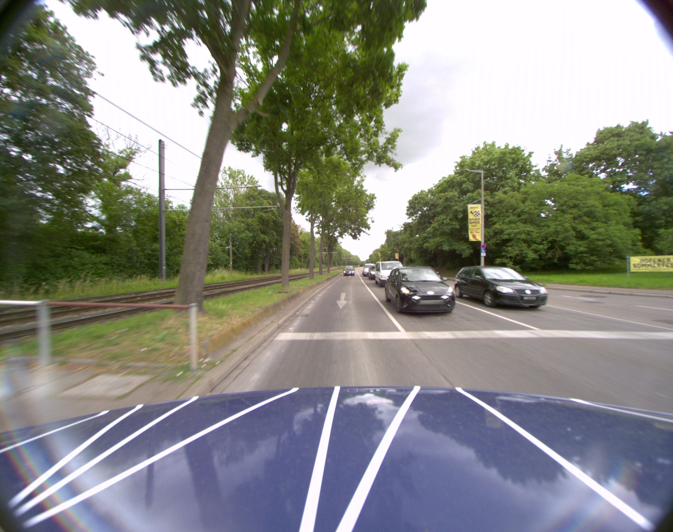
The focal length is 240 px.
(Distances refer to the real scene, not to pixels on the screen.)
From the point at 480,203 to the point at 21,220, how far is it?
1285 inches

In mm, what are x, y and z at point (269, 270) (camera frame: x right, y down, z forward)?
(-12514, 310, 43494)

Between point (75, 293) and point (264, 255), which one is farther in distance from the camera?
point (264, 255)

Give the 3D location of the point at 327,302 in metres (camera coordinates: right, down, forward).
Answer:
(-0.49, 1.55, 10.85)

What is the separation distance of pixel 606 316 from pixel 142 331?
12.6 m

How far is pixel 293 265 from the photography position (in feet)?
185

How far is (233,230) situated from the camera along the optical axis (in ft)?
104

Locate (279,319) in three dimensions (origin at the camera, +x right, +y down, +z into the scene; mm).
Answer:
(-1727, 1491, 6998)

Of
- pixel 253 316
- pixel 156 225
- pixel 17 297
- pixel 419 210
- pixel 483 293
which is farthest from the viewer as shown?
pixel 419 210

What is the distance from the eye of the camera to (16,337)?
5.59 meters

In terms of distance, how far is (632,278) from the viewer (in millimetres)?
15783

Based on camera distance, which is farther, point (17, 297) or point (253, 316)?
point (17, 297)

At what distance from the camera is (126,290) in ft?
46.8

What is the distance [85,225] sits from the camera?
45.8 ft

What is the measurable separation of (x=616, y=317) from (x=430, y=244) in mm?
24483

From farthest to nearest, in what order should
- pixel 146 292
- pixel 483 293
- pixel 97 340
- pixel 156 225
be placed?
pixel 156 225, pixel 146 292, pixel 483 293, pixel 97 340

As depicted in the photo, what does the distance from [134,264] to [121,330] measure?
16978mm

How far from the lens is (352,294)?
13068 millimetres

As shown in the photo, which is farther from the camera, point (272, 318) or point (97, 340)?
point (272, 318)

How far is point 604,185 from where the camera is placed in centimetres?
2010

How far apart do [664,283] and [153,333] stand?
2325 cm

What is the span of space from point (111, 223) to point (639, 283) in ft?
110

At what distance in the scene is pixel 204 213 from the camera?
5242 mm
